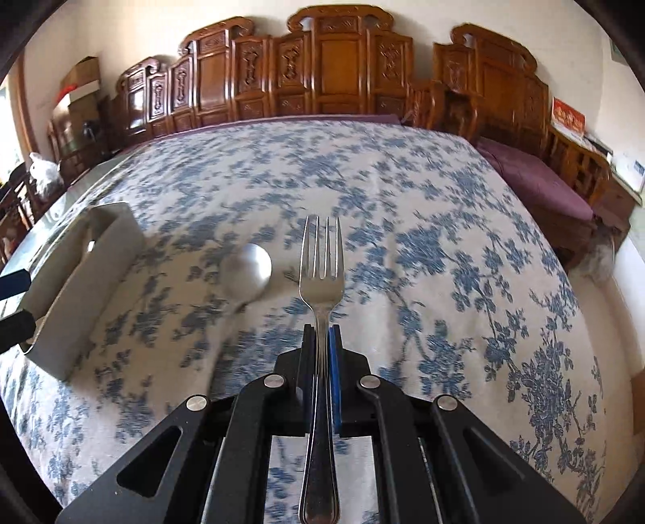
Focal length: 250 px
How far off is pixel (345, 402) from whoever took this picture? It's 7.2 centimeters away.
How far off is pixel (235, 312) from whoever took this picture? It's 17.7 centimeters away.
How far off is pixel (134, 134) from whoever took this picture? It's 119.8 centimeters away.
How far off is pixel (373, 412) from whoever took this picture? It's 6.8 centimeters away.
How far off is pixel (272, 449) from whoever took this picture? It's 11.2 centimeters away.
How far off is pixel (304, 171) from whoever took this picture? It's 32.8 centimeters away.
